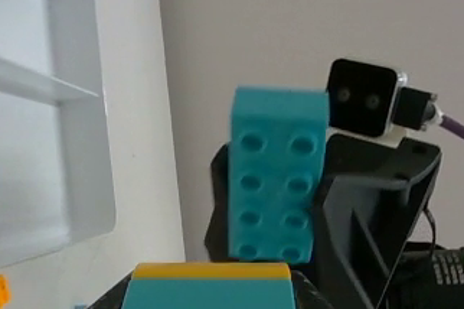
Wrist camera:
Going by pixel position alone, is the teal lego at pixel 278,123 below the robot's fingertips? No
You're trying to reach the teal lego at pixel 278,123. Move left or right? Right
